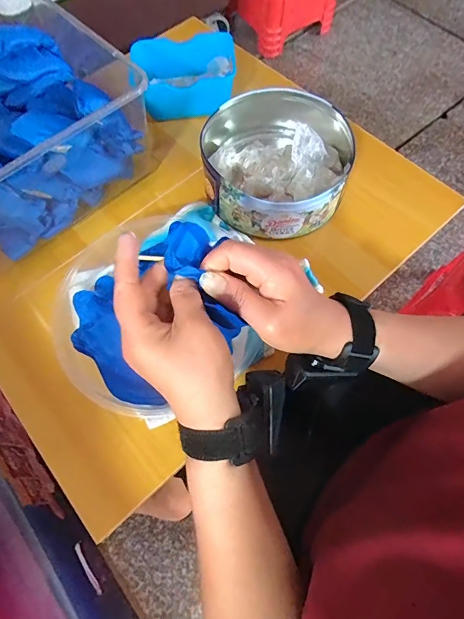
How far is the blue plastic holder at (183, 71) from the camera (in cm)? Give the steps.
Edges: (129, 58), (235, 58)
Real span ≈ 16.1 cm
Apparent span = 235 − 129 = 106 px
Focal length ≈ 380 px
Distance from the camera = focal length × real span ÷ apparent span = 380 × 16.1 ÷ 106 = 57.7 cm
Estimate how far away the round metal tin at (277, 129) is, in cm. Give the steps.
Edges: (201, 157), (355, 157)
Real span ≈ 20.2 cm
Apparent span = 355 − 201 = 154 px
Distance from the camera = focal length × real span ÷ apparent span = 380 × 20.2 ÷ 154 = 49.8 cm
